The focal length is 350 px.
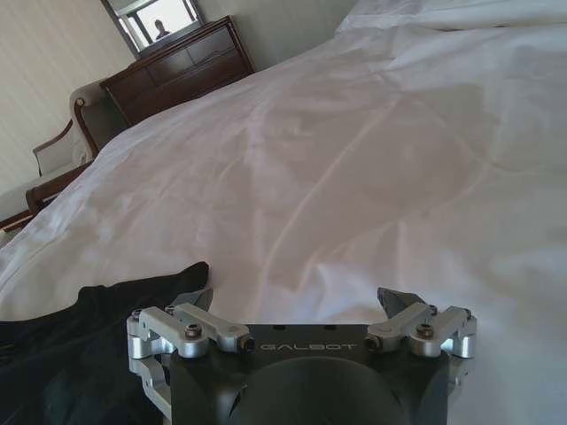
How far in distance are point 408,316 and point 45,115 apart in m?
4.03

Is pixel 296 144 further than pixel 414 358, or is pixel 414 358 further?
pixel 296 144

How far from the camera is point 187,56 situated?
2.68m

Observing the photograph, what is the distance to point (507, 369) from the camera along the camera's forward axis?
164mm

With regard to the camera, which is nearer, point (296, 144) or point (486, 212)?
point (486, 212)

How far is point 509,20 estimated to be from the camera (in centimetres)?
55.0

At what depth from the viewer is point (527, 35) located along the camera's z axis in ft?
1.42

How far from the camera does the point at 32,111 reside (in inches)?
128.75

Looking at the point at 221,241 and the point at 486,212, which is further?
the point at 221,241

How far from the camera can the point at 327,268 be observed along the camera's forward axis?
0.28m

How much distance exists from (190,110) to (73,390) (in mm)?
1013

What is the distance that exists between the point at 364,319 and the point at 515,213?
11.6 centimetres

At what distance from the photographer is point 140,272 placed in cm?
40.9

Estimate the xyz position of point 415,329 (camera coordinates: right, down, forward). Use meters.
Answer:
(0.050, 0.042, 0.126)

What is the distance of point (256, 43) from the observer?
3.08 meters

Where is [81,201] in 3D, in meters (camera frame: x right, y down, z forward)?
(-0.436, -0.030, 0.757)

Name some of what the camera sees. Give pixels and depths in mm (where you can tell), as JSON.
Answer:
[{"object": "white duvet", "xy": [354, 177], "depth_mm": 383}, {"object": "T-shirt", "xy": [81, 336]}]

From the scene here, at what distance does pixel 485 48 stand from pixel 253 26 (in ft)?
9.71
